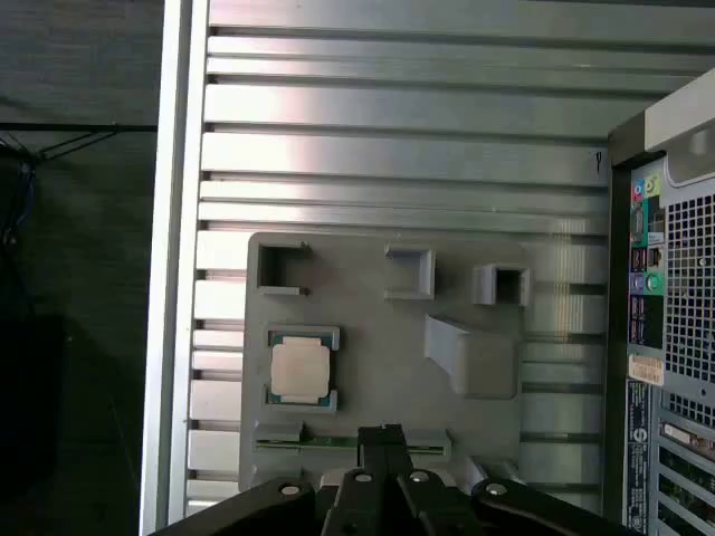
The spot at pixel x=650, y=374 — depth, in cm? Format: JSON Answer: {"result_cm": 30.8}
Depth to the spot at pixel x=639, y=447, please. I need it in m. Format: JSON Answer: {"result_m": 0.332}
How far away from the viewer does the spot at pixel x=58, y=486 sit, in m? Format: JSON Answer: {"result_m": 1.176}
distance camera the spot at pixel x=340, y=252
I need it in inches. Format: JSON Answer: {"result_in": 13.7}
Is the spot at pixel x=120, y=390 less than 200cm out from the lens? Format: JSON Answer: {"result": true}
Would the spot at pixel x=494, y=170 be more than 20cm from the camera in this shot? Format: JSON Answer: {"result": true}
